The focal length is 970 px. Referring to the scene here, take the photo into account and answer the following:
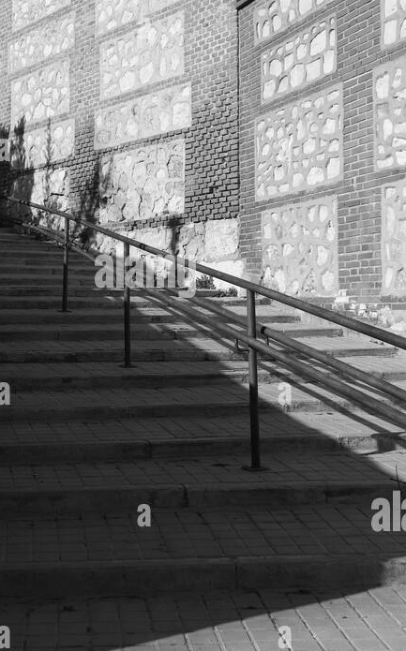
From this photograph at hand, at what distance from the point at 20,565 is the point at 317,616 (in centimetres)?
127

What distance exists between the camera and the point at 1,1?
1578 centimetres

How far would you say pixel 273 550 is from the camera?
446 centimetres

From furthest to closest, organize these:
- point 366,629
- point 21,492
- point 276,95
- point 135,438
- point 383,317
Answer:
point 276,95 > point 383,317 > point 135,438 > point 21,492 > point 366,629

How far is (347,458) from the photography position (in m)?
5.89

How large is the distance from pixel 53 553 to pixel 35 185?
11.1 meters

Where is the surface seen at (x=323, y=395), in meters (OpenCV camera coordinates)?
(0.88, 0.51, 7.15)

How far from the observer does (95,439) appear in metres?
5.83

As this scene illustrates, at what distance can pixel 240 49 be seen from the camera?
36.0 feet

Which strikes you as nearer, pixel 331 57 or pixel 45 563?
pixel 45 563

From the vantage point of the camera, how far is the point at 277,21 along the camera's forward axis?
10.3 meters

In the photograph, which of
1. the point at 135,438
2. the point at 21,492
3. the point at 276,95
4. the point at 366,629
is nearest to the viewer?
the point at 366,629

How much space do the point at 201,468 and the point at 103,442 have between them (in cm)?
61

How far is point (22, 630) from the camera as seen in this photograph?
3773 millimetres

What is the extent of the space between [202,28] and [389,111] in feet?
12.1

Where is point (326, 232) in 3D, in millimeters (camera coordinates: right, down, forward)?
(1208, -910, 9589)

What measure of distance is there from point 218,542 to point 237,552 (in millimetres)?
147

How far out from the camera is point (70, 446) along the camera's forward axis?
566cm

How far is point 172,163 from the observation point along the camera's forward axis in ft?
39.3

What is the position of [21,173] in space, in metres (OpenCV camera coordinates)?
(-2.87, -2.40, 15.17)

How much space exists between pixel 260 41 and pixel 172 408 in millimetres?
5461

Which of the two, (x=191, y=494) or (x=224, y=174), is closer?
(x=191, y=494)

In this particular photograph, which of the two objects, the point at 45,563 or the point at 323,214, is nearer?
the point at 45,563
